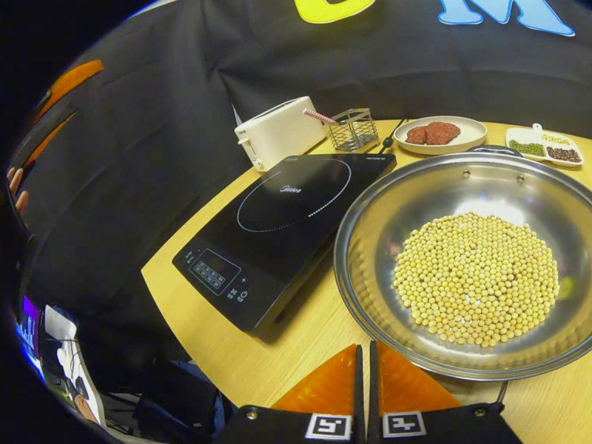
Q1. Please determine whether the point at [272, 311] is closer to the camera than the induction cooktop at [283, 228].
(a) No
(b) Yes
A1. (b) Yes

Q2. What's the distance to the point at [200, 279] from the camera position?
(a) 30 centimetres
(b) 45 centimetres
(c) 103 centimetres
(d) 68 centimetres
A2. (a) 30 centimetres

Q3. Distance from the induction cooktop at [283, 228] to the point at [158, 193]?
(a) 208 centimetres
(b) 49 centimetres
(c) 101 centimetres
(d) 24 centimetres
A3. (c) 101 centimetres

